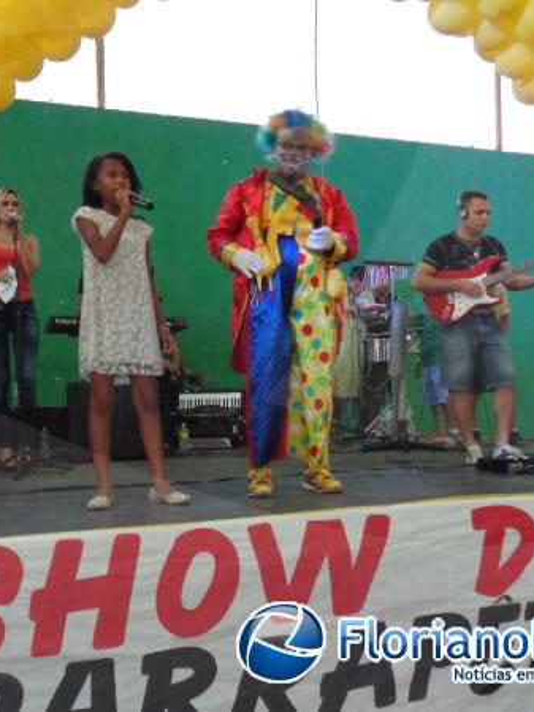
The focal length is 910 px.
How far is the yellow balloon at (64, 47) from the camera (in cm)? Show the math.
Endpoints: (41, 45), (80, 45)
Actual span ~ 9.4 cm
Apparent span = 80 - 41 = 39 px
Distance from the camera = focal length * actual span / apparent span = 910 * 9.4 / 39 = 219.3 cm
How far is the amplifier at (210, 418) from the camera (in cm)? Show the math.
Endpoints: (177, 417), (244, 417)
Actual span ~ 30.8 cm
Apparent span = 244 - 177 = 67 px
Distance from the camera = focal length * actual span / apparent span = 910 * 30.8 / 67 = 418.3 cm
